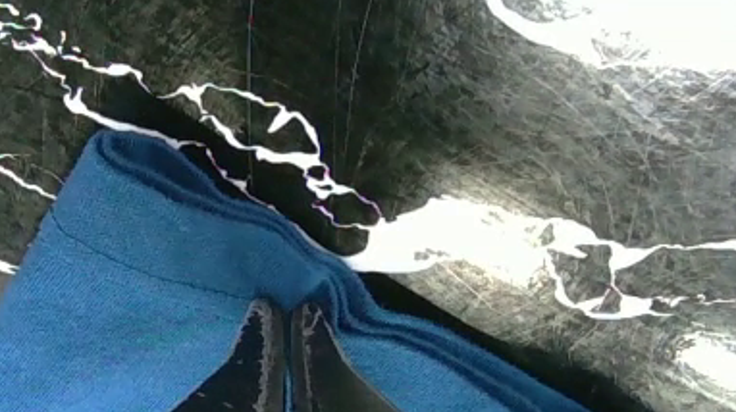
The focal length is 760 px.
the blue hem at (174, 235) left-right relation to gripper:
left
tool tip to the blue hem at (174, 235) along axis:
0.005m
